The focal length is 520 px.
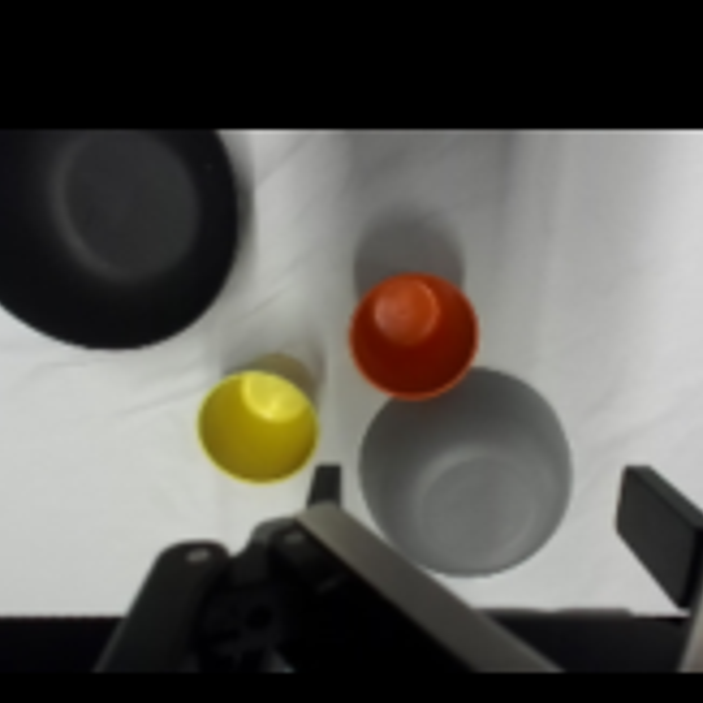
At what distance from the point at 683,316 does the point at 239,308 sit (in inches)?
13.49

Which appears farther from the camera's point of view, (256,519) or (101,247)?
(256,519)

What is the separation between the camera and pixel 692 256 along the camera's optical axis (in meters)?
0.388

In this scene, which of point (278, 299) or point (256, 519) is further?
point (256, 519)

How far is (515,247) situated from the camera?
39.0cm

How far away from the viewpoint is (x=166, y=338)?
1.132ft

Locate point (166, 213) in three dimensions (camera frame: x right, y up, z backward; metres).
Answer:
(-0.130, 0.096, -0.388)

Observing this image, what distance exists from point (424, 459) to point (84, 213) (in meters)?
0.298

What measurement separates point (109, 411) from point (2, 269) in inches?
4.98

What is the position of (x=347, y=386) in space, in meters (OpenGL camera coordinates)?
(-0.003, -0.028, -0.417)

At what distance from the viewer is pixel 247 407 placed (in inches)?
16.47

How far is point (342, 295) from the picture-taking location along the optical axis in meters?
0.401

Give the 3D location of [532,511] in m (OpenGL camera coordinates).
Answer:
(0.133, -0.118, -0.368)

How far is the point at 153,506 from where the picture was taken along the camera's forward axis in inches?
17.58

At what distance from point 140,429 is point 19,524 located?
14.6 centimetres

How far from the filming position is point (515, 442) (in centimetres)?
36.7

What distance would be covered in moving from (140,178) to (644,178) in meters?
0.354

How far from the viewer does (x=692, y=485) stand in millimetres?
432

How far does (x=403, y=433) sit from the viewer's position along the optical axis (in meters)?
0.389

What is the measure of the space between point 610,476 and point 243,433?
31.1cm
